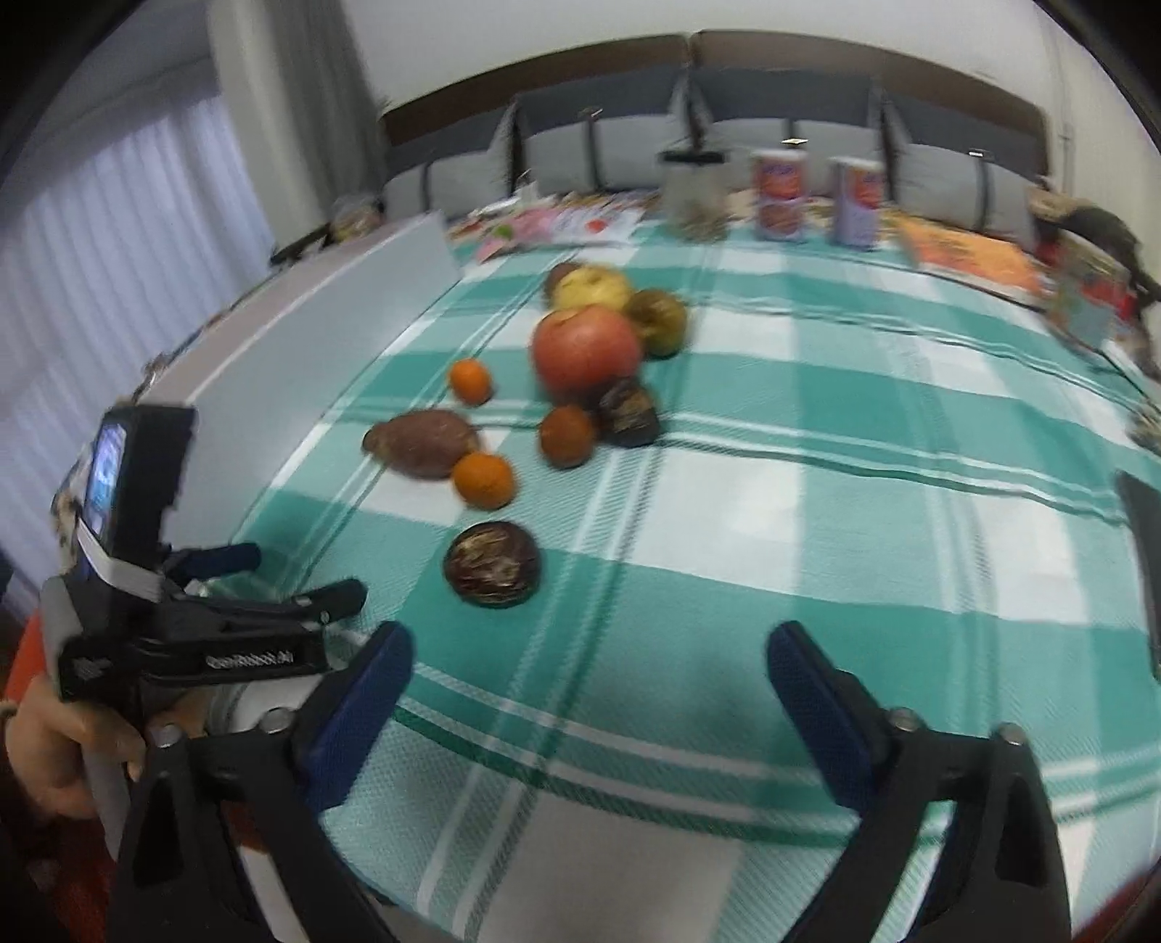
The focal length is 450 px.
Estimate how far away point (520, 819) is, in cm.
12.6
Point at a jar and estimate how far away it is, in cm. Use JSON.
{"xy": [694, 194], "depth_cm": 43.3}
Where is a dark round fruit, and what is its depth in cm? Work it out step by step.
Pixel: (493, 561)
Edges: (492, 521), (492, 608)
Size in the image = 608 - 521 = 87 px
Physical size ≈ 3.7 cm
Distance = focal length * physical size / size in the image = 450 * 3.7 / 87 = 19.1 cm
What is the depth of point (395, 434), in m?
0.240
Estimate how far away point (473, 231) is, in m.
1.067
